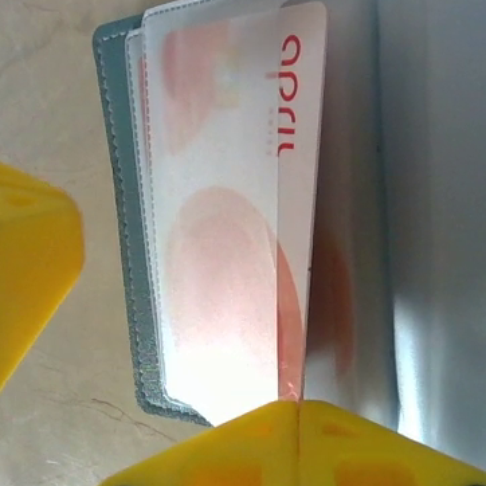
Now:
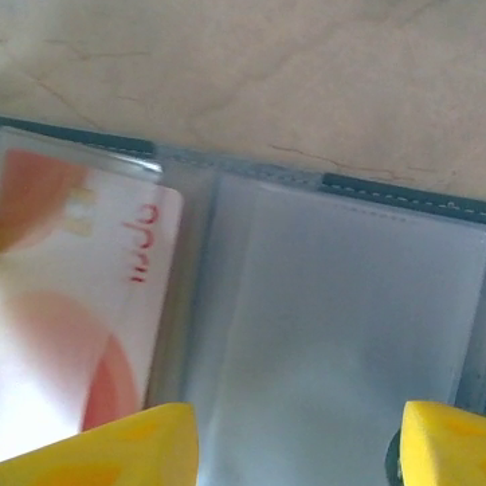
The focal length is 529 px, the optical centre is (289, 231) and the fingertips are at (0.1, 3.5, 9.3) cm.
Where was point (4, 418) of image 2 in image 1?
[201, 338]
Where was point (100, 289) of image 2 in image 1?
[254, 168]
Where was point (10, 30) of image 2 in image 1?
out of view
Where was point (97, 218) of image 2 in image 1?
[242, 79]
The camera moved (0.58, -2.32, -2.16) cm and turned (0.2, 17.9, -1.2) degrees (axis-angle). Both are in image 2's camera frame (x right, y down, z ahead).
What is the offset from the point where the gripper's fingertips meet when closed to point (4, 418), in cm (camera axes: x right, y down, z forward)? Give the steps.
In image 1: (201, 338)
Lens distortion: small
Without the rotation = (201, 338) rotated by (-0.2, -17.9, 1.2) degrees = (13, 348)
Disparity in y = 348 - 418 = -70 px
Pixels from centre = 348 - 231 = 117 px
Depth = (focal length * move down - pixels from centre * move ahead) / disparity = (529 * (-2.32) - 117 * (-2.16)) / (-70) = (-1227.28 - (-252.72)) / (-70) = -974.56 / (-70) = 13.9 cm
Right of the camera = (x - centre x) * depth / focal length = (4 - 289) * 13.9 / 529 = -7.5 cm
Down from the camera = (y - centre y) * depth / focal length = (418 - 231) * 13.9 / 529 = 4.9 cm
From the fingertips = (right, down, depth) - fingertips = (-7.5, 4.9, 13.9) - (0.1, 3.5, 9.3) = (-7.6, 1.4, 4.6) cm
Between the fingers? no
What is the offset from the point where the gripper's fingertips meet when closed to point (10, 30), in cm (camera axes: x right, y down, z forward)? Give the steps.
In image 1: out of view, so can't triangulate
Depth ≈ 13.5 cm
Right of the camera = (x - centre x) * depth / focal length = (10 - 289) * 13.5 / 529 = -7.1 cm
Down from the camera = (y - centre y) * depth / focal length = (30 - 231) * 13.5 / 529 = -5.1 cm
From the fingertips = (right, down, depth) - fingertips = (-7.1, -5.1, 13.5) - (0.1, 3.5, 9.3) = (-7.2, -8.6, 4.2) cm
Between the fingers? no
